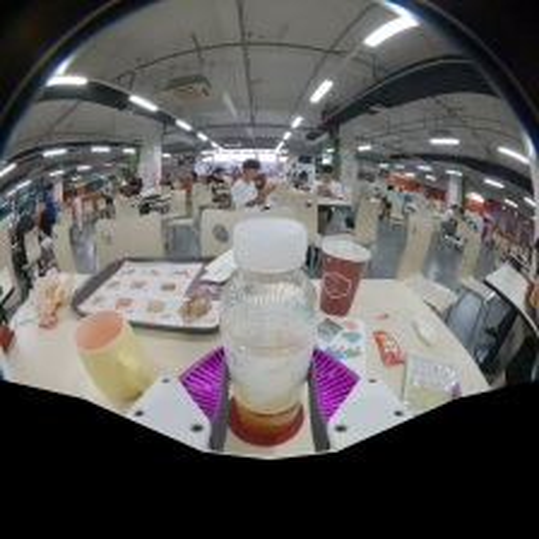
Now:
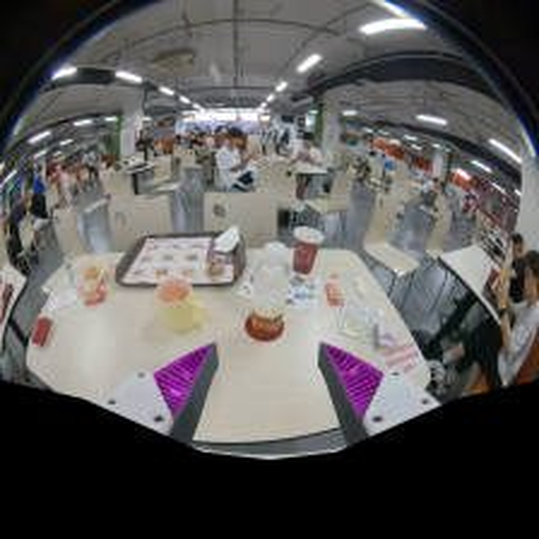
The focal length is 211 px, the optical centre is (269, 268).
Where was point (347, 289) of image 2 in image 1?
[406, 337]
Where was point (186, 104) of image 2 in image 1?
[205, 143]
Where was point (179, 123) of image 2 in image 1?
[198, 163]
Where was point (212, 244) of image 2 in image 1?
[202, 271]
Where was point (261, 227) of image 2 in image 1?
hidden
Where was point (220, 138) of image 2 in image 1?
[237, 176]
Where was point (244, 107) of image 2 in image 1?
[261, 147]
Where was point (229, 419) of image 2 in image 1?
out of view
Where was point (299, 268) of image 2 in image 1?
[331, 306]
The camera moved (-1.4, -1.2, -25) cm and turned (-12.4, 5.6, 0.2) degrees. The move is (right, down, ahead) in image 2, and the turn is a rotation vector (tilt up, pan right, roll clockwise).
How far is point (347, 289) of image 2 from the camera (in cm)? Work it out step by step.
Match in image 1: (406, 337)
Lens distortion: too large to triangulate
Depth by eye ≈ 60.7 cm
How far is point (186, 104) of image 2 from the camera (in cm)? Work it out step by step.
Match in image 1: (205, 143)
Lens distortion: too large to triangulate
Depth by eye ≈ 539.7 cm
